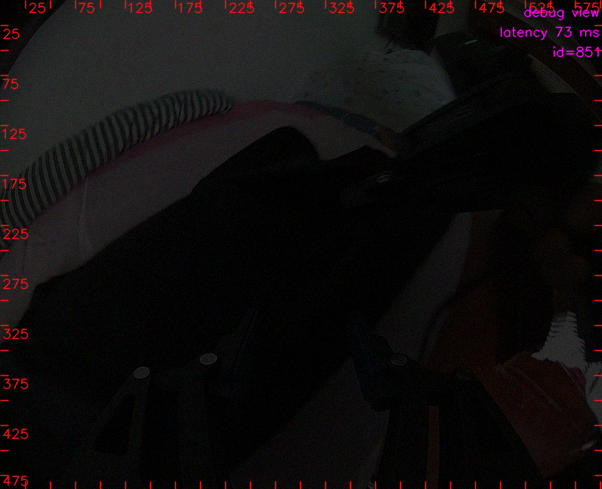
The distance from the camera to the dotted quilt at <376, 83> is 699 mm.
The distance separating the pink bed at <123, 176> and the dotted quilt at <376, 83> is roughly 903 mm.
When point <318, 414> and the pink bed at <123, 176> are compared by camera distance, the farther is the pink bed at <123, 176>.
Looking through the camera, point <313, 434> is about 123 mm away.
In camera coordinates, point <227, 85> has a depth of 512 mm.
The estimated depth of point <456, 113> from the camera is 80 mm.
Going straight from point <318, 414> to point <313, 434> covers 16 mm.
